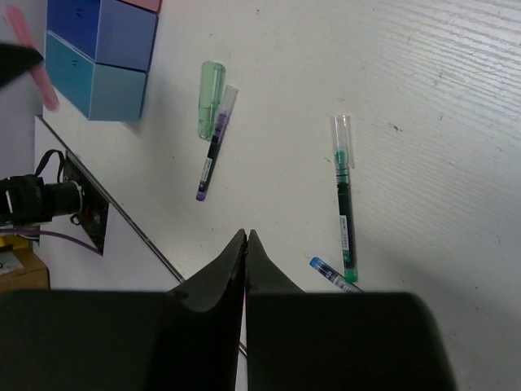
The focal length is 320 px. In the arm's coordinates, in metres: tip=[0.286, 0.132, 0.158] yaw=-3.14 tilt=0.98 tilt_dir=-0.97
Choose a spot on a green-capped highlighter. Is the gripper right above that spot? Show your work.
Green-capped highlighter: at (212, 71)
Spot straight below the gripper: (370, 203)
Error right in the image ≈ -0.173 m
Error up in the image ≈ 0.128 m
Image right, in the arm's axes = (cos(yaw), sin(yaw)) = (cos(-3.14), sin(-3.14)) = (-1.000, -0.002)
Image up, in the arm's axes = (-sin(yaw), cos(yaw)) = (0.002, -1.000)
Move = error right × image right + error up × image up = -0.173 × (-1.000, -0.002) + 0.128 × (0.002, -1.000) = (0.173, -0.128) m
Target = tip + move = (0.286, 0.132) + (0.173, -0.128) = (0.459, 0.004) m
Length of the move = √(0.173² + (-0.128)²) = 0.215 m
Lined up (within 0.02 m)? 0.215 ≥ 0.02, so no
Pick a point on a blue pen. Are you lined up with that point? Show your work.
Blue pen: at (317, 264)
Spot straight below the gripper: (370, 203)
Error right in the image ≈ -0.045 m
Error up in the image ≈ -0.061 m
Image right, in the arm's axes = (cos(yaw), sin(yaw)) = (cos(-3.14), sin(-3.14)) = (-1.000, -0.002)
Image up, in the arm's axes = (-sin(yaw), cos(yaw)) = (0.002, -1.000)
Move = error right × image right + error up × image up = -0.045 × (-1.000, -0.002) + (-0.061) × (0.002, -1.000) = (0.045, 0.061) m
Target = tip + move = (0.286, 0.132) + (0.045, 0.061) = (0.331, 0.193) m
Length of the move = √(0.045² + 0.061²) = 0.076 m
Lined up (within 0.02 m)? 0.076 ≥ 0.02, so no
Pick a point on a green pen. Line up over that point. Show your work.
Green pen: at (339, 121)
Spot straight below the gripper: (370, 203)
Error right in the image ≈ -0.027 m
Error up in the image ≈ 0.067 m
Image right, in the arm's axes = (cos(yaw), sin(yaw)) = (cos(-3.14), sin(-3.14)) = (-1.000, -0.002)
Image up, in the arm's axes = (-sin(yaw), cos(yaw)) = (0.002, -1.000)
Move = error right × image right + error up × image up = -0.027 × (-1.000, -0.002) + 0.067 × (0.002, -1.000) = (0.027, -0.067) m
Target = tip + move = (0.286, 0.132) + (0.027, -0.067) = (0.313, 0.065) m
Length of the move = √(0.027² + (-0.067)²) = 0.072 m
Lined up before moving (within 0.02 m)? 0.072 ≥ 0.02, so no
